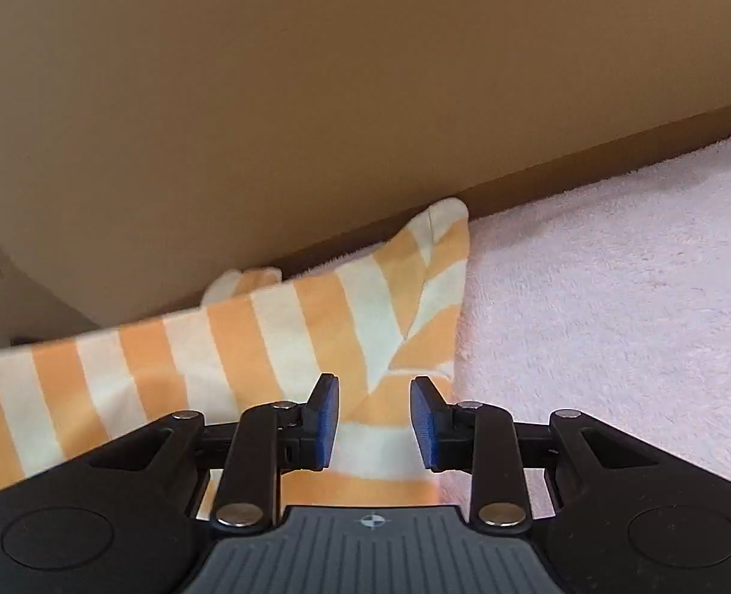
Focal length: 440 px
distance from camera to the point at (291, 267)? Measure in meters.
~0.323 m
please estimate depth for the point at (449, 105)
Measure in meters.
~0.204 m
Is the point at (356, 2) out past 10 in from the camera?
nope
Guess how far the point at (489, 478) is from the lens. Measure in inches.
~2.5 in
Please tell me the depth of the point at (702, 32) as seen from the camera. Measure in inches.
~5.5 in
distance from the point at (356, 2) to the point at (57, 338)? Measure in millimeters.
~623 mm
